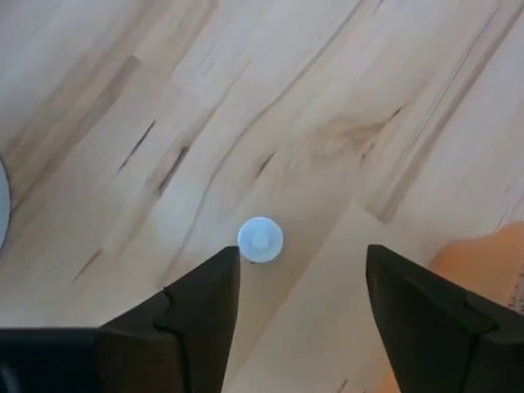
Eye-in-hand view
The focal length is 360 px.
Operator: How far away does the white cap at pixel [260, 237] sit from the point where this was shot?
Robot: 16.9cm
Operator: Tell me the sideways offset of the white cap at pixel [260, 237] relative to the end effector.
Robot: left: 1.6cm
